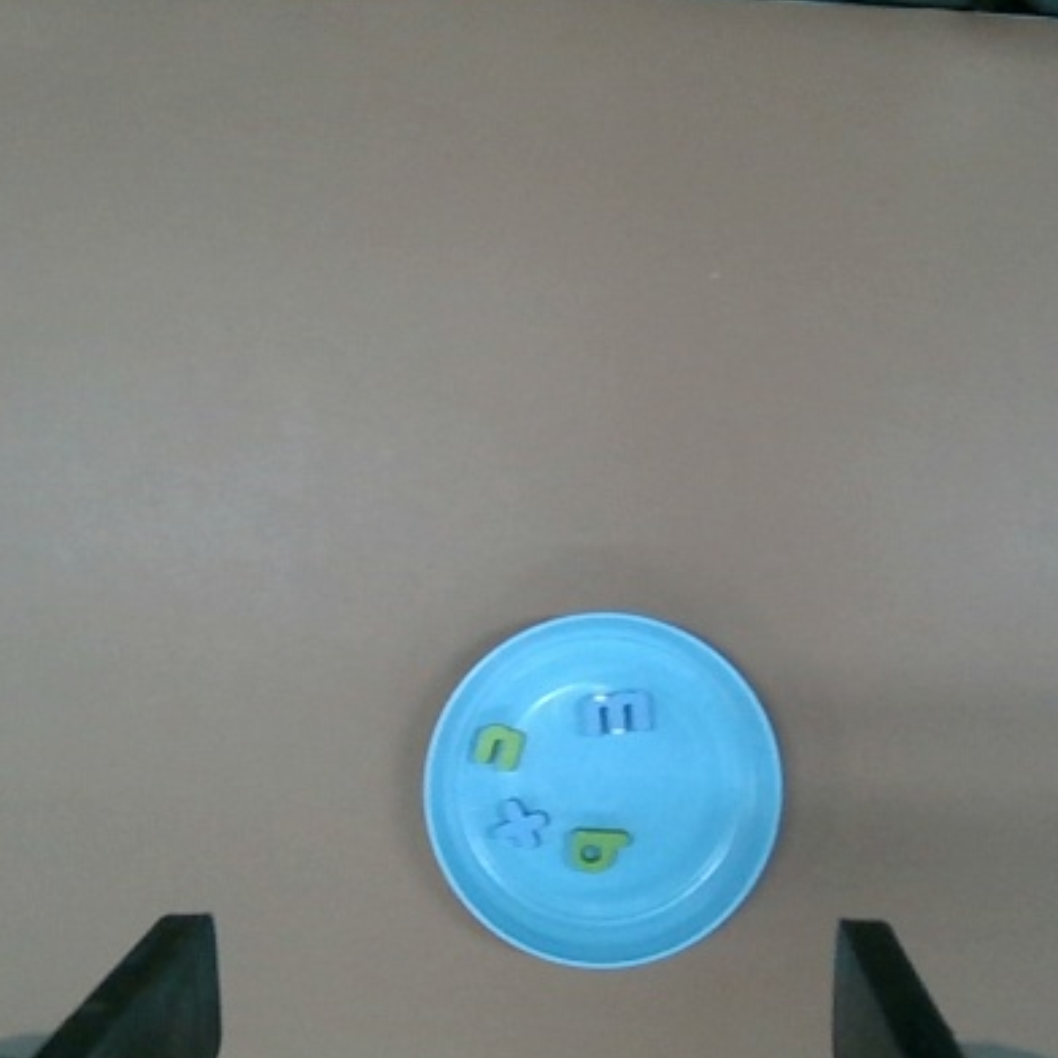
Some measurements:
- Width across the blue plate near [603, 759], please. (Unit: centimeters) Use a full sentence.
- From the image, the width of the blue plate near [603, 759] is estimated at 19.9 cm.
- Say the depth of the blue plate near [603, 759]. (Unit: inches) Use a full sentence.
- Measured from the camera, the blue plate near [603, 759] is 23.9 in away.
